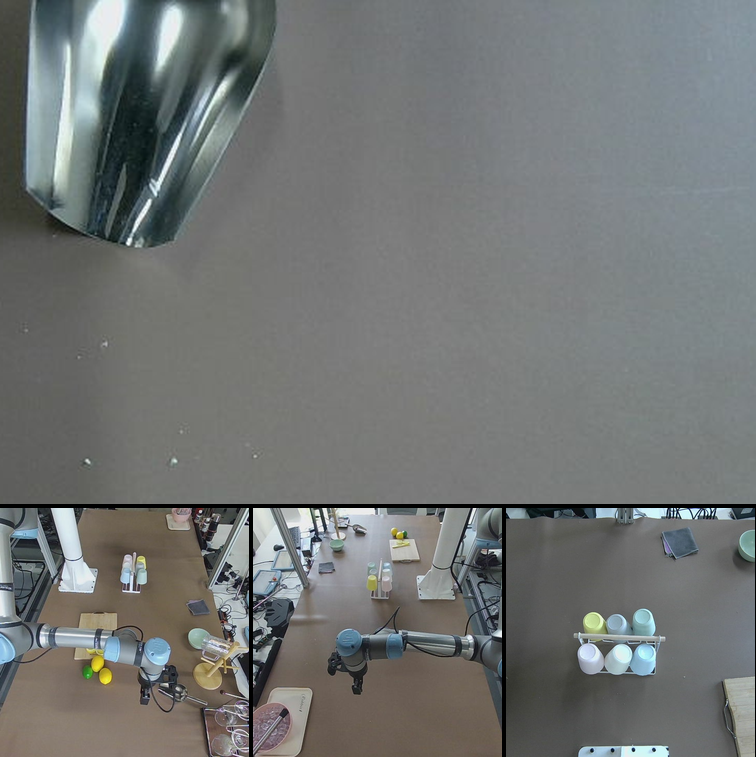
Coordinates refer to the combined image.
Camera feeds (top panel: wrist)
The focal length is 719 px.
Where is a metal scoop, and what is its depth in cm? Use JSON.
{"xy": [144, 77], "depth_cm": 30.3}
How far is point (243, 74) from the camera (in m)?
0.30
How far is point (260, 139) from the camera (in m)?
0.33
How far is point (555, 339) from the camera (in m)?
0.35
